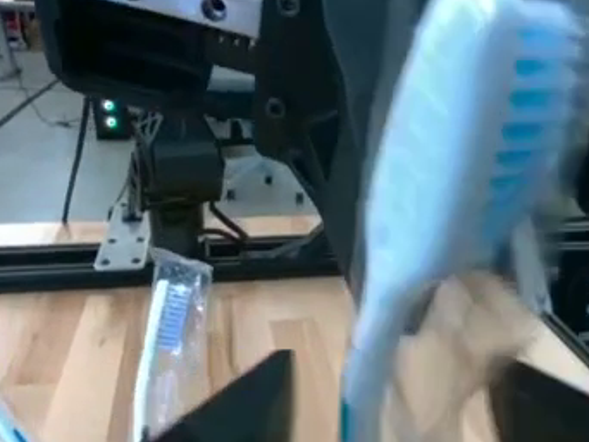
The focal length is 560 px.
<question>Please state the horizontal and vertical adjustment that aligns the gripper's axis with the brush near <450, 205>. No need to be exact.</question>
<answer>right by 1 centimeter; up by 4 centimeters</answer>
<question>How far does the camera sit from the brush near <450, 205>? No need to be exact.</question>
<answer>about 8 centimeters</answer>
